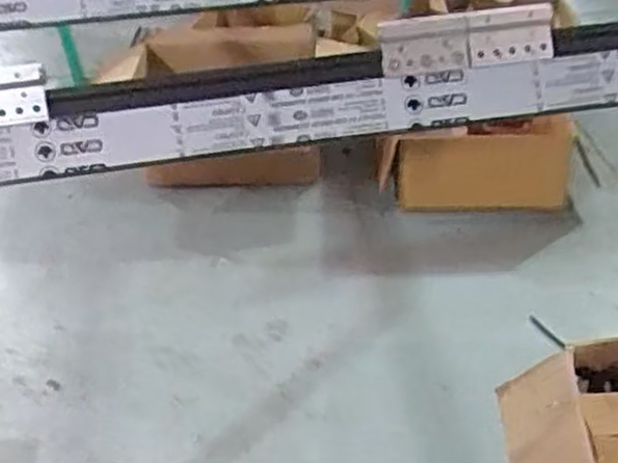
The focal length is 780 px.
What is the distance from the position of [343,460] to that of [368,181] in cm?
76.5

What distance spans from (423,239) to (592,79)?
1162 millimetres

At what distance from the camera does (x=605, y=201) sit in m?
1.862

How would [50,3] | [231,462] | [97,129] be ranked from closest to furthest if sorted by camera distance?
[97,129], [50,3], [231,462]

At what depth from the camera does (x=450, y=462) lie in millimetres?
1440

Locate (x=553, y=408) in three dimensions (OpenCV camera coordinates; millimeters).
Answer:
(377, 274, 1187)

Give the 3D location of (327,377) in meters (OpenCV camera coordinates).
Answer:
(0.039, 0.305, 1.608)

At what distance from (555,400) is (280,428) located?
0.562 meters

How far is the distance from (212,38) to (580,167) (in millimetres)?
1085

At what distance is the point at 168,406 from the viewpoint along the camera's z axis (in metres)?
1.613

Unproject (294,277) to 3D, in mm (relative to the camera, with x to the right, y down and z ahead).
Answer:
(-34, 109, 1815)

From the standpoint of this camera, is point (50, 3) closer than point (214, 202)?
Yes

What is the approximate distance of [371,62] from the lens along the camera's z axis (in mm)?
704

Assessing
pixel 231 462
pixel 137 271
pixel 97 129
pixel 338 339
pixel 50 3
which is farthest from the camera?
pixel 137 271

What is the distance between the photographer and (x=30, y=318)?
1837mm

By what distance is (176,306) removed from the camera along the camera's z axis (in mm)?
1818

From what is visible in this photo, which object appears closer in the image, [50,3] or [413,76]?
[413,76]

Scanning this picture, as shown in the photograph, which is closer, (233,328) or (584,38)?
(584,38)

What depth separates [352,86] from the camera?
2.310 feet

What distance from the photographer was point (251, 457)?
58.25 inches

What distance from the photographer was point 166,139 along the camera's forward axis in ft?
2.282

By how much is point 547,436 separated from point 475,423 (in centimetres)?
33.7

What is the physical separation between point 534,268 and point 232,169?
0.786 m
